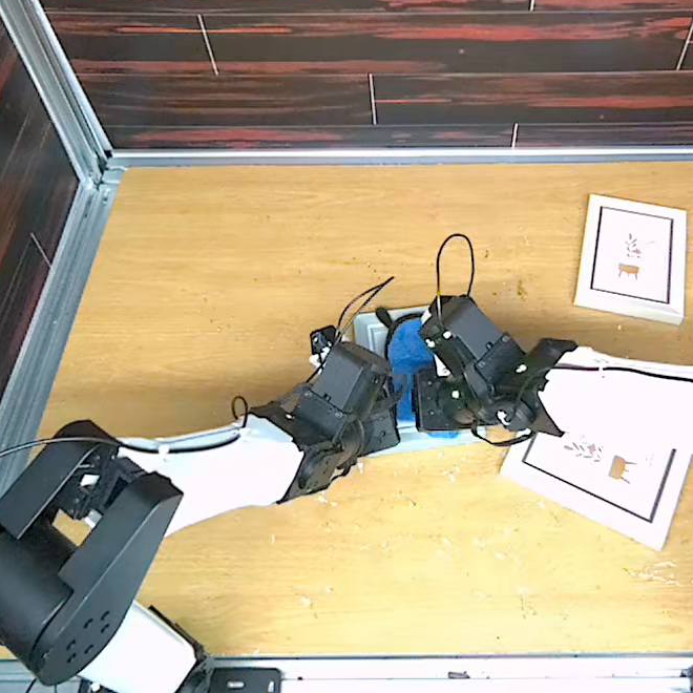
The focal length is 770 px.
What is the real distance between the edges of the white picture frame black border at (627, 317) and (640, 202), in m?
0.18
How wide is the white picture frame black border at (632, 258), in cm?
14.7
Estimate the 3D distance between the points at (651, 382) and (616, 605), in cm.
36.7
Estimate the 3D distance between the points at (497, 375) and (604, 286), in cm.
38.3
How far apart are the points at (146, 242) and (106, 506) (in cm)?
68.9
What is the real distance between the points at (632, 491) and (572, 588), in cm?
12.5
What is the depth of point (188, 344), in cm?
102.5
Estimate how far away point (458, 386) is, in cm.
79.7
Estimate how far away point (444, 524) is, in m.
0.88
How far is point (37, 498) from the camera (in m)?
0.47
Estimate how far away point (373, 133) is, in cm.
123.7
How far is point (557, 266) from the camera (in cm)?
110.3
